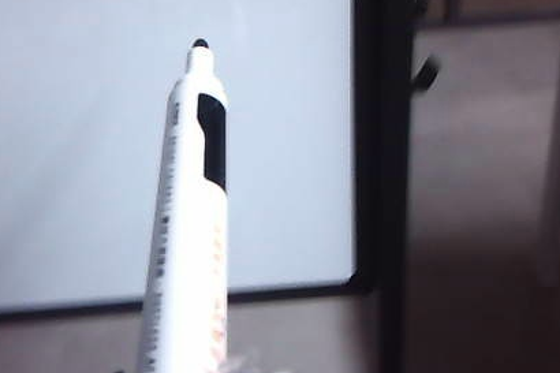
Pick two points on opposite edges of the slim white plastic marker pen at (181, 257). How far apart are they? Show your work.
Actual size ≈ 1.3 cm
Endpoints: (151, 254), (226, 263)
Size in pixels = √((226 − 151)² + (263 − 254)²) = 76 px
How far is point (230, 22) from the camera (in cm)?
39.6
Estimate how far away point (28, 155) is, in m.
0.431
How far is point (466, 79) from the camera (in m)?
2.580
